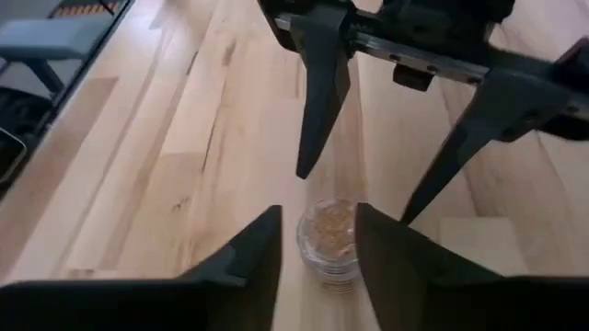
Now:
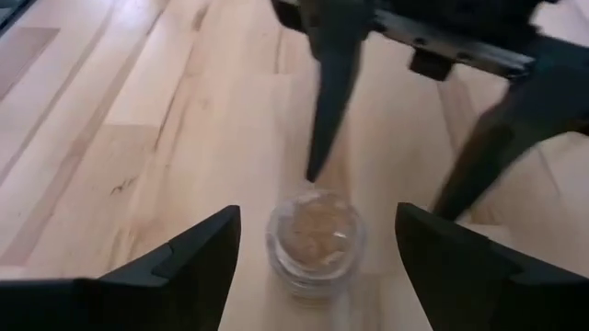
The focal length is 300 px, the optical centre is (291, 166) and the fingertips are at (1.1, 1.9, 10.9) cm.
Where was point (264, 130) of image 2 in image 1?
[290, 148]
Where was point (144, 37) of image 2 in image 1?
[185, 77]
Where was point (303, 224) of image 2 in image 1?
[324, 225]
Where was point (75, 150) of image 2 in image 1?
[141, 178]
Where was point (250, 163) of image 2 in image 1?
[281, 177]
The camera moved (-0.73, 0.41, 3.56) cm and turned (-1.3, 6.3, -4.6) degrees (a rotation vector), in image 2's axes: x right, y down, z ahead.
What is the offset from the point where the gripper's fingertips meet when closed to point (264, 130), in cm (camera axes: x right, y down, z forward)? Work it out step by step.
Match in image 1: (290, 148)
Lens distortion: small
Without the rotation = (290, 148) rotated by (1.3, -6.3, 4.6) degrees = (259, 140)
Parallax in y = 140 - 130 = 10 px
Pixels from centre = 140 - 166 = -26 px
Depth = (focal length * move down - pixels from centre * move ahead) / parallax = (300 * 0.41 - (-26) * 3.56) / 10 = (123 - (-92.56)) / 10 = 215.56 / 10 = 21.6 cm
Right of the camera = (x - centre x) * depth / focal length = (264 - 291) * 21.6 / 300 = -1.9 cm
Down from the camera = (y - centre y) * depth / focal length = (130 - 166) * 21.6 / 300 = -2.6 cm
From the fingertips = (right, down, depth) - fingertips = (-1.9, -2.6, 21.6) - (1.1, 1.9, 10.9) = (-3.0, -4.5, 10.7) cm
Between the fingers? no
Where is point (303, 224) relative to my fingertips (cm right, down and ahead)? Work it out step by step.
Match in image 1: (324, 225)
Lens distortion: small
Without the rotation = (324, 225) rotated by (1.3, -6.3, 4.6) degrees = (286, 219)
Parallax in x = 286 - 303 = -17 px
Pixels from centre = 286 - 291 = -5 px
Depth = (focal length * move right - pixels from centre * move ahead) / parallax = (300 * (-0.73) - (-5) * 3.56) / (-17) = (-219 - (-17.8)) / (-17) = -201.2 / (-17) = 11.8 cm
Right of the camera = (x - centre x) * depth / focal length = (303 - 291) * 11.8 / 300 = 0.5 cm
Down from the camera = (y - centre y) * depth / focal length = (224 - 166) * 11.8 / 300 = 2.3 cm
From the fingertips = (right, down, depth) - fingertips = (0.5, 2.3, 11.8) - (1.1, 1.9, 10.9) = (-0.6, 0.4, 0.9) cm
Between the fingers? maybe
